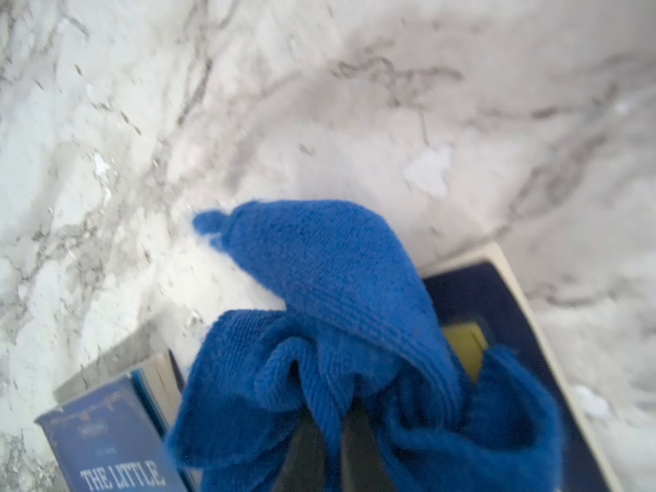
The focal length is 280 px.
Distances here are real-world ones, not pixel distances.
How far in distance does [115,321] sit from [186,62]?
14.1 cm

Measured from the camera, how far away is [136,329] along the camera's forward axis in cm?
15.6

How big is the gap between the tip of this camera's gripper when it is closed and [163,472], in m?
0.108

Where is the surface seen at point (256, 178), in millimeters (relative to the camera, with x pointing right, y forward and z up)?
(-30, 113, 26)

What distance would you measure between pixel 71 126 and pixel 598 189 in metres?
0.231

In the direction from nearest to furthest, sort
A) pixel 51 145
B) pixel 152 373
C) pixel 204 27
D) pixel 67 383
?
pixel 204 27
pixel 152 373
pixel 51 145
pixel 67 383

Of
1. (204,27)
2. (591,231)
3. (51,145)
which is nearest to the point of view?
(591,231)

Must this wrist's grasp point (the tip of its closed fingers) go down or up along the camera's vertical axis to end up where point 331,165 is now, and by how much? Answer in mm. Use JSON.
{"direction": "up", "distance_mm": 78}

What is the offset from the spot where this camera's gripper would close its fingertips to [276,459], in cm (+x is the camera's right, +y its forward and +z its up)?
(-1.3, -1.9, -0.5)

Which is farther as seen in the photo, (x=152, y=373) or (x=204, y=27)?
(x=152, y=373)

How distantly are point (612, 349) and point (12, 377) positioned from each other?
1.250 ft

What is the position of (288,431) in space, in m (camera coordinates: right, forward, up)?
(-0.011, 0.075, -0.047)

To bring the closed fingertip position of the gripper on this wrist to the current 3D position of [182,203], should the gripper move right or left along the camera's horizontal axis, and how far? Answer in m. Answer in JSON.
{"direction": "left", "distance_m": 0.068}

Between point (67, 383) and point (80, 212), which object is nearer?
point (80, 212)

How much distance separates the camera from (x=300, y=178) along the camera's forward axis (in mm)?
106

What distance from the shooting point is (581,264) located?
0.080 metres

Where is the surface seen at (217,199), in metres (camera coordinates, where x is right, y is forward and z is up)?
(-0.049, 0.121, 0.019)

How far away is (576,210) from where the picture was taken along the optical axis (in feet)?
0.256

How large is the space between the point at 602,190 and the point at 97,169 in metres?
0.213

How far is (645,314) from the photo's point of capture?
3.01 inches

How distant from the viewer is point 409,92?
3.45 inches

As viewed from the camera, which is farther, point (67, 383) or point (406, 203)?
point (67, 383)

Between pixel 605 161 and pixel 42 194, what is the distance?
0.883ft

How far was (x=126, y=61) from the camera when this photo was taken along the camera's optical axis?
0.417ft

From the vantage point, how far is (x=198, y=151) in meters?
0.121

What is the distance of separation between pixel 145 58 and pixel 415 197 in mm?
132

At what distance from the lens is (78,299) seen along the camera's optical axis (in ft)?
0.565
